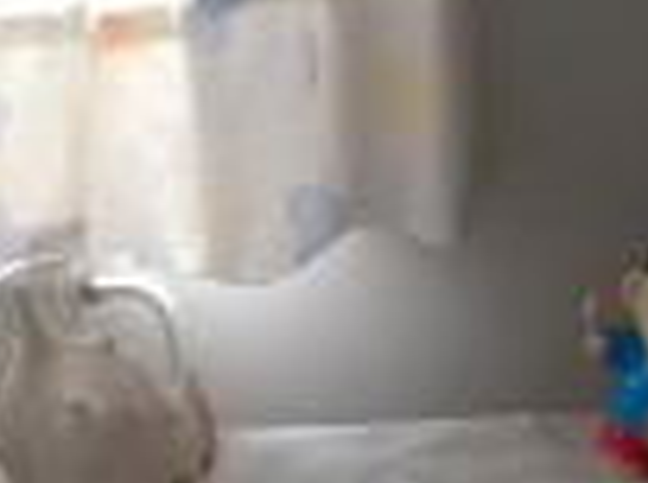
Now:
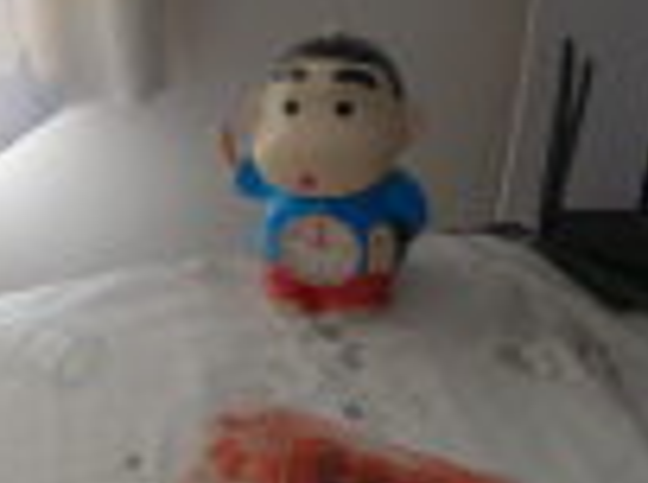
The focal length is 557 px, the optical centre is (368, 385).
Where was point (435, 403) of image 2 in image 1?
out of view
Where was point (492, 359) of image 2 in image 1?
out of view
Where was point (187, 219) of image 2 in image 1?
[454, 363]
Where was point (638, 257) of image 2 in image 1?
out of view
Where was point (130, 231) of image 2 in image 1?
[394, 368]
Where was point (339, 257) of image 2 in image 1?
out of view
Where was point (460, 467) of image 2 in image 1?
out of view
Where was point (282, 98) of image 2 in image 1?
out of view
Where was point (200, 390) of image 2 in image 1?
out of view
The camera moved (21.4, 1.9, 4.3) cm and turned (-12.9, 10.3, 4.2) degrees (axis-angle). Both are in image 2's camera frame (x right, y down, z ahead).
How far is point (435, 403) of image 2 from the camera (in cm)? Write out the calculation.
In image 1: out of view, so can't triangulate
Depth ≈ 38.7 cm
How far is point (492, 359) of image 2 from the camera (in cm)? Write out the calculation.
In image 1: out of view, so can't triangulate
Depth ≈ 42.5 cm
